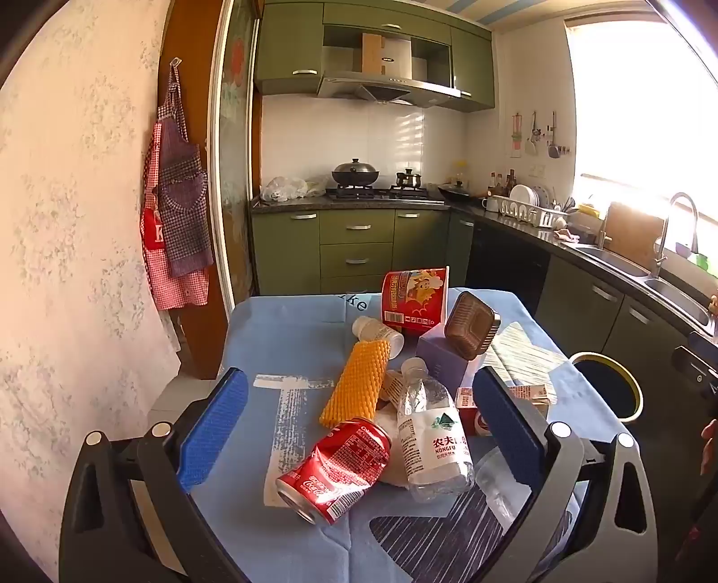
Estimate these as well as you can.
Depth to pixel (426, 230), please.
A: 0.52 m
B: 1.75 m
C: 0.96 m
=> B
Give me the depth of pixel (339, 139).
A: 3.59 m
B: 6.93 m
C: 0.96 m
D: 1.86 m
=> D
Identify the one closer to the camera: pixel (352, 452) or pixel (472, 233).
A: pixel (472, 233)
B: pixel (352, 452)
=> B
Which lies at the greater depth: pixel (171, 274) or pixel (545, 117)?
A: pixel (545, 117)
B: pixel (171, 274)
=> A
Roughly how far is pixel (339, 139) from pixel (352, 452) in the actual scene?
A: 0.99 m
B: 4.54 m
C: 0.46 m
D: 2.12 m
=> D
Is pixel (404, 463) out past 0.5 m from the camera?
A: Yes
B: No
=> B
